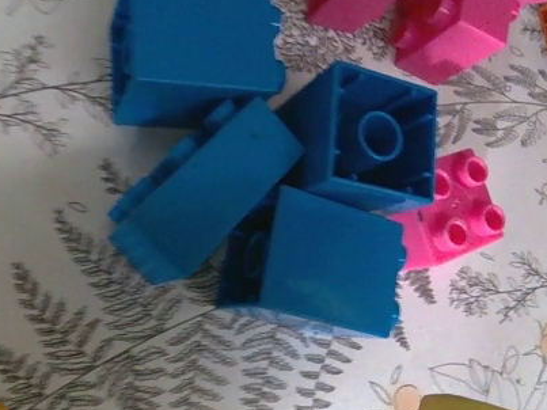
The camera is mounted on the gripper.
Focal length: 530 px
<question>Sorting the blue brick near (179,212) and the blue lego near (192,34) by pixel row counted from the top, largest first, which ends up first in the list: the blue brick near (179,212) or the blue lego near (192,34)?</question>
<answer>the blue brick</answer>
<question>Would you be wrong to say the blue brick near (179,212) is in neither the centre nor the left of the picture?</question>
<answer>yes</answer>
